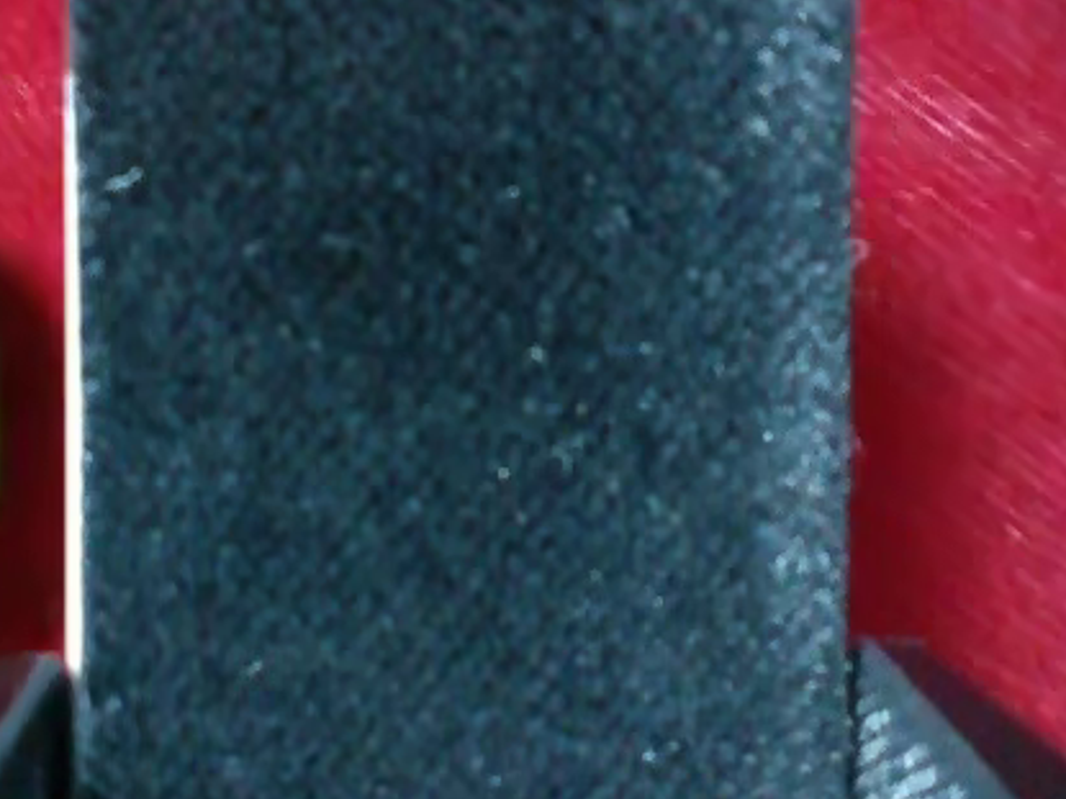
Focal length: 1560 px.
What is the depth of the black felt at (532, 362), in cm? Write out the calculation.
True span ≈ 4.8 cm
Edges: (83, 362), (846, 362)
Span in the image = 846 - 83 = 763 px
Distance from the camera = focal length × true span / span in the image = 1560 × 4.8 / 763 = 9.8 cm
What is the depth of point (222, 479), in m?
0.097
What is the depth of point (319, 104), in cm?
9.6
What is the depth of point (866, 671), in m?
0.102
